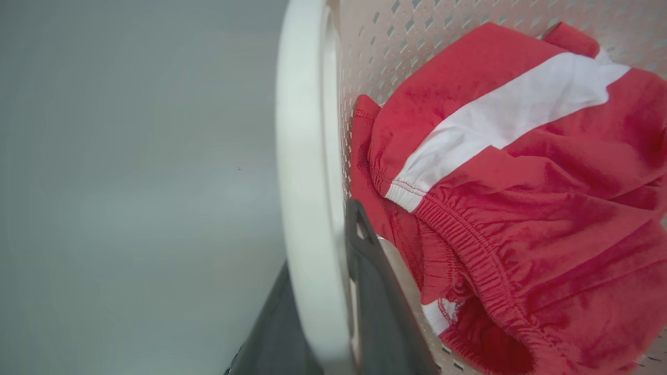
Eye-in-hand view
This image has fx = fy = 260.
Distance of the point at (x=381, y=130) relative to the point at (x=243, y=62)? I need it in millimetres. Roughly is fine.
Approximately 277 millimetres.

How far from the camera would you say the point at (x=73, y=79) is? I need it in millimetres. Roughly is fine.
Approximately 310 millimetres.

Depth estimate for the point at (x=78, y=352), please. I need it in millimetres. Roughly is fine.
Approximately 299 millimetres.

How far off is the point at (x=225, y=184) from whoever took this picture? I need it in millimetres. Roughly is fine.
Approximately 333 millimetres.

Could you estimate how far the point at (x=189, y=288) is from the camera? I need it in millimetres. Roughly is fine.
Approximately 321 millimetres.

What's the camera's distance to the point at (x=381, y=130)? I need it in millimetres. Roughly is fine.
Approximately 158 millimetres.

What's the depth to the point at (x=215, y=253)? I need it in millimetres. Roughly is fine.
Approximately 327 millimetres.

